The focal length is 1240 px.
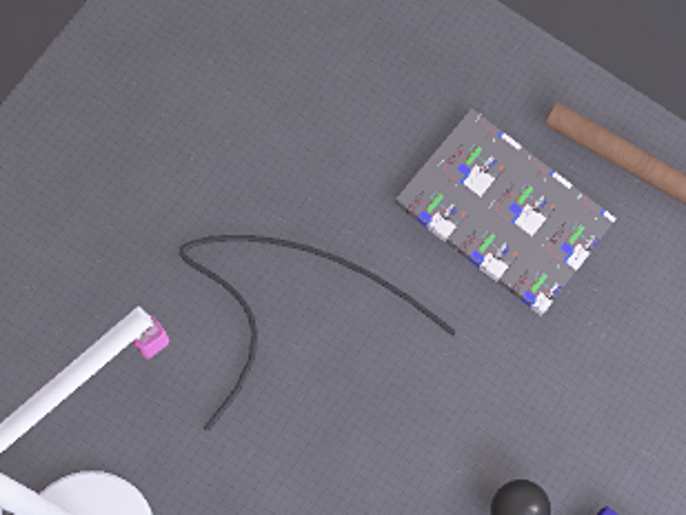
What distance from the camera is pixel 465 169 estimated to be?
1.171 meters

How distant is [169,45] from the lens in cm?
120.9

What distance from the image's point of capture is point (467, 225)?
3.790 ft

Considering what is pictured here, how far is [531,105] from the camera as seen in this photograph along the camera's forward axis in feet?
3.963

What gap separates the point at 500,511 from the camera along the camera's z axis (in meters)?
1.049

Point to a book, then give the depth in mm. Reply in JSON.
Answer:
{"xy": [505, 211], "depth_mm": 1161}

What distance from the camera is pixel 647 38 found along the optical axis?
7.144 feet
